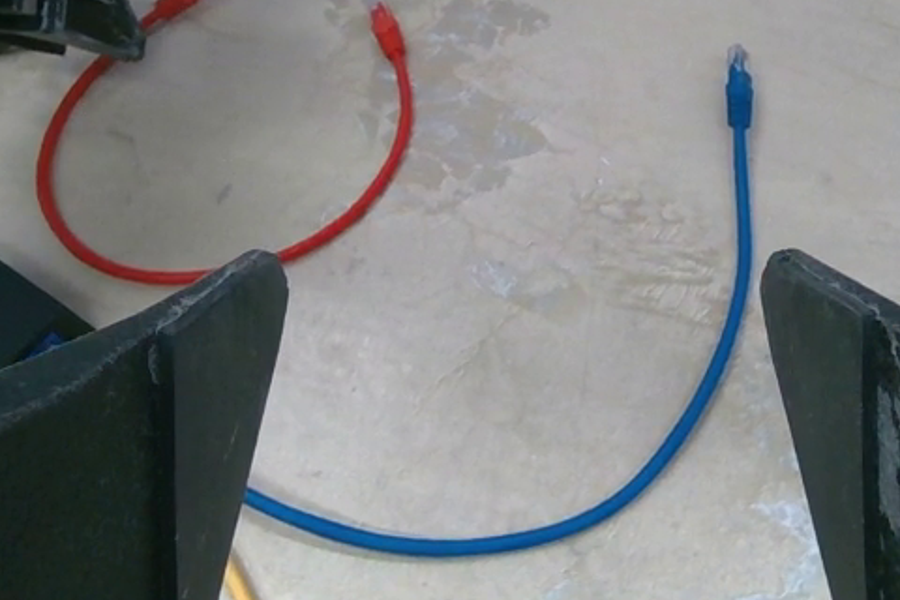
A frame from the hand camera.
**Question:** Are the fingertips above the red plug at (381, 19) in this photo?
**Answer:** Nope

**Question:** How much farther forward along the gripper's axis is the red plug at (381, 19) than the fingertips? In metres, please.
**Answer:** Approx. 0.284 m

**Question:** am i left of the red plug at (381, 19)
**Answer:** Nope

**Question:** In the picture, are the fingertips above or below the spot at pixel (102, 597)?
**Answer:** Above

